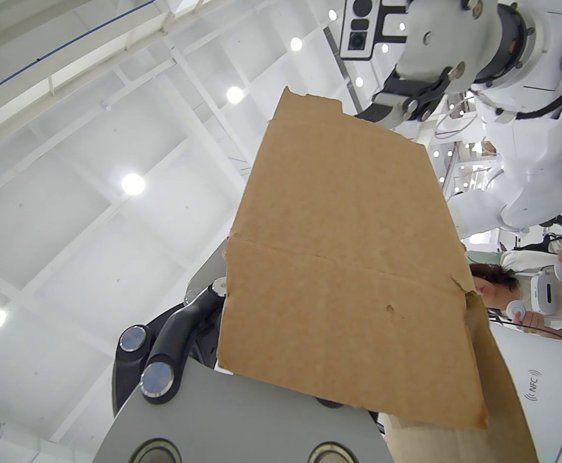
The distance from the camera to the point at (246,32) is 373.8 cm.
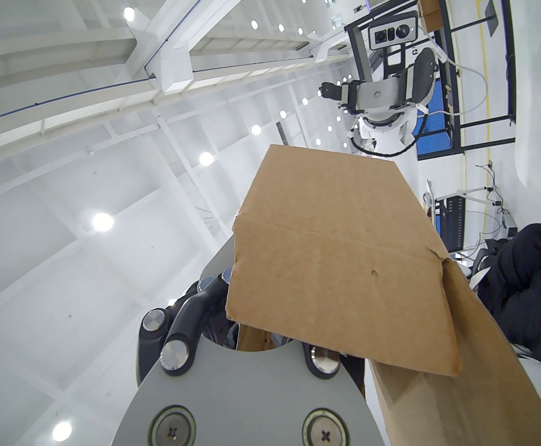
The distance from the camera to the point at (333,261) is 6.8 cm.
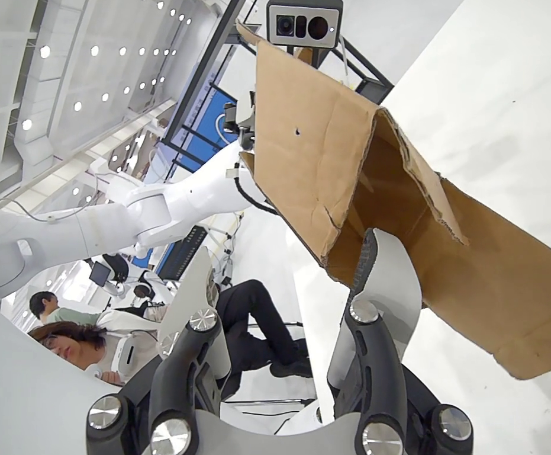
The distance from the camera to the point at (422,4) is 218.5 cm.
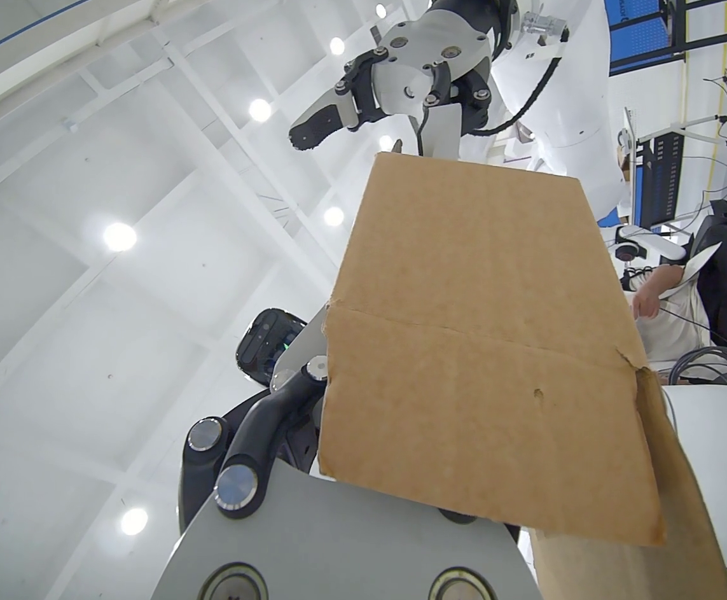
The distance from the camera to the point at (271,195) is 384.0 cm.
